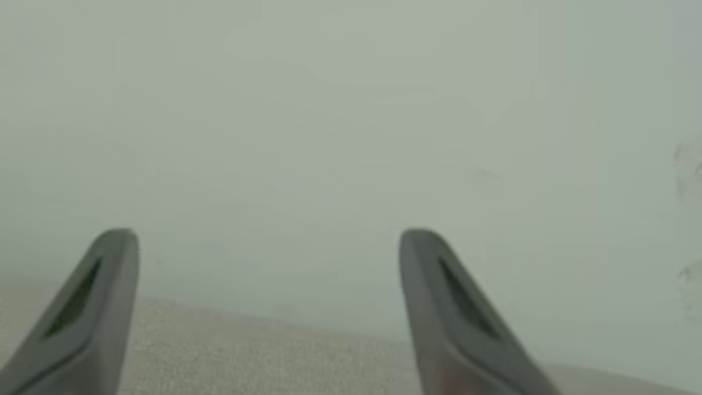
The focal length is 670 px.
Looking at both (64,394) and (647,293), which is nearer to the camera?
(64,394)

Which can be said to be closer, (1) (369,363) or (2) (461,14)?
(1) (369,363)

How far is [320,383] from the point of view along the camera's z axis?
0.370 m

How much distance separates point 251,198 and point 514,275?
0.803 ft

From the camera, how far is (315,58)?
0.539m

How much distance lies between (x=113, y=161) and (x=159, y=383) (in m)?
0.282

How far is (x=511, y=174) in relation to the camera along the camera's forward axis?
1.891ft

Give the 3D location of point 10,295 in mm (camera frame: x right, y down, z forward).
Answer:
(-219, 63, 393)

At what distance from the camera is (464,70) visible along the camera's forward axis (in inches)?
21.51

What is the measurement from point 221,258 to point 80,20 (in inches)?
9.45

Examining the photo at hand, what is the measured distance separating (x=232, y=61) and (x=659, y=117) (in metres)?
0.349

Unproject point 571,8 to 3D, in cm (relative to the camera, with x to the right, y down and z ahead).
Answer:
(16.8, -14.5, 53.3)

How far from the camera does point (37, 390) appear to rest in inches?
2.91

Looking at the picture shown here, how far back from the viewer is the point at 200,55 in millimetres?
534

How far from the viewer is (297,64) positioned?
539 mm

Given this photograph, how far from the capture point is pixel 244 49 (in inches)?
20.99

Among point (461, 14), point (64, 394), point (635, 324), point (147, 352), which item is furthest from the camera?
point (635, 324)
